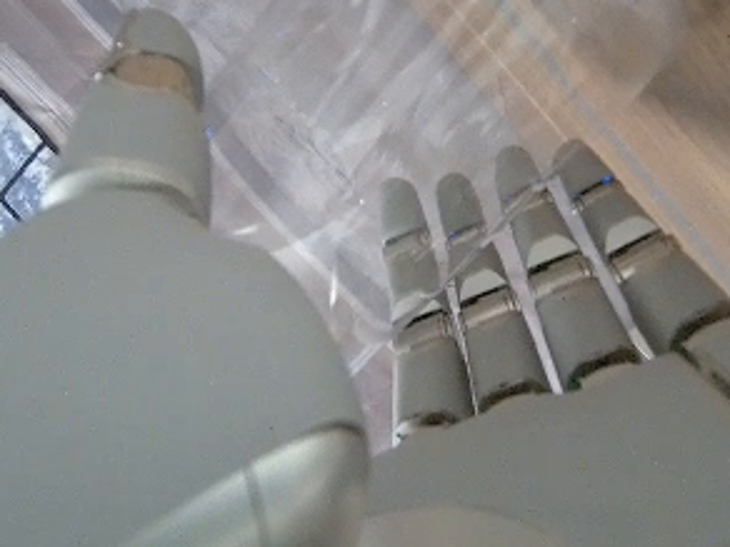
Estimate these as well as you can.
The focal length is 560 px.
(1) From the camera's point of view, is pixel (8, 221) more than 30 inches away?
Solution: no
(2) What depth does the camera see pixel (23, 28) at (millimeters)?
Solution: 508 millimeters
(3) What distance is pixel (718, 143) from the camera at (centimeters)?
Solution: 15.2 centimeters
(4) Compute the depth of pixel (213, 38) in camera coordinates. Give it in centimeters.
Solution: 49.8 centimeters
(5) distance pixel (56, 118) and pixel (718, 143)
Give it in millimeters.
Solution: 531 millimeters
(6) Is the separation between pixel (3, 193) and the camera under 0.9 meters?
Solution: yes
